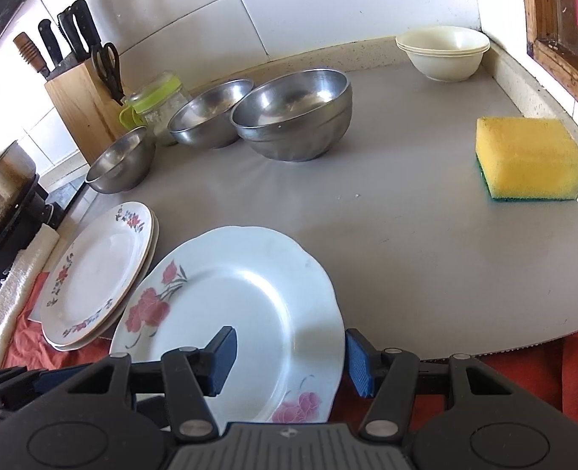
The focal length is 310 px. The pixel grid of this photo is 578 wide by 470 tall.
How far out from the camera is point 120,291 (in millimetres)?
229

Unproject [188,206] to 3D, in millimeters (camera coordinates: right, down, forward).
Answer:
(-101, -29, 310)

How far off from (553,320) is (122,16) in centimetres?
62.7

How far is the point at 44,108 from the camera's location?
52.6 centimetres

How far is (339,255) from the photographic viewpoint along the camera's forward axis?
20.6 cm

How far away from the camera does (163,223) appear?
12.22 inches

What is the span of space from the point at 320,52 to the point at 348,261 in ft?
1.117

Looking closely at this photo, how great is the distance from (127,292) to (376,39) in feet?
1.395

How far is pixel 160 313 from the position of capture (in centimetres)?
19.0

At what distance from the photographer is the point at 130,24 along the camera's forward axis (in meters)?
0.385

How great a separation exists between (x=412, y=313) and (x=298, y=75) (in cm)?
25.2

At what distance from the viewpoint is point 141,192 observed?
382 millimetres

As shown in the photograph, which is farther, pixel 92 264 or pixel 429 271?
pixel 92 264

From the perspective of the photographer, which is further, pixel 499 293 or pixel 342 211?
pixel 342 211

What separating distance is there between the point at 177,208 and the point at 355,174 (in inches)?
7.16

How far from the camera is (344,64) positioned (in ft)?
1.312

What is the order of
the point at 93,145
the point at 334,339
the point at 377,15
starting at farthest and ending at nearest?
the point at 93,145, the point at 377,15, the point at 334,339

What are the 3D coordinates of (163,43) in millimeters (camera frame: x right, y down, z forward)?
(-200, -312, 415)

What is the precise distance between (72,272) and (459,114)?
17.49 inches

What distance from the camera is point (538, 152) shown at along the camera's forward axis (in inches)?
6.06

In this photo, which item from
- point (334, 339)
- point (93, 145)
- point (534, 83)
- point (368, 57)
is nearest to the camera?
point (334, 339)

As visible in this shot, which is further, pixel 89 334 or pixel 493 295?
pixel 89 334

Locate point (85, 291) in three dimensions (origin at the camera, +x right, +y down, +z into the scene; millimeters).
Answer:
(-208, 53, 271)
